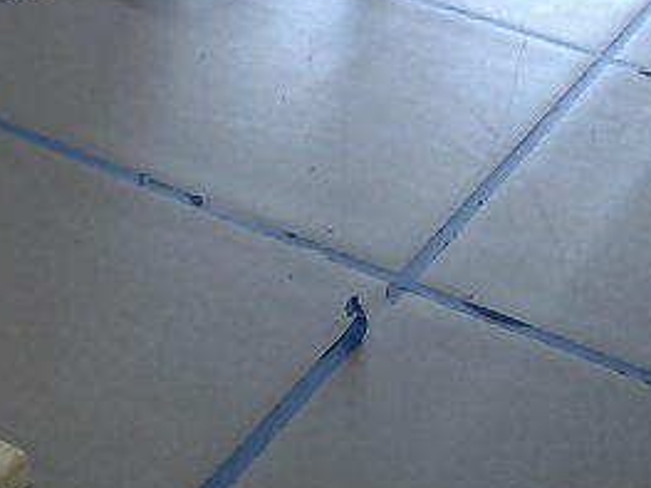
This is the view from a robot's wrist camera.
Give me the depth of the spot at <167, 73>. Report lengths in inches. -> 33.1
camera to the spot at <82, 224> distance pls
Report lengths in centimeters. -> 65.9
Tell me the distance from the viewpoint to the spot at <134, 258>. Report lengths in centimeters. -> 63.6
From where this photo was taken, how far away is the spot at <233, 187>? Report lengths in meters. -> 0.713
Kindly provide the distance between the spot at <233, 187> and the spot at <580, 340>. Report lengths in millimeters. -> 233
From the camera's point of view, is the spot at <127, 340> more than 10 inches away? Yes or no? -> yes
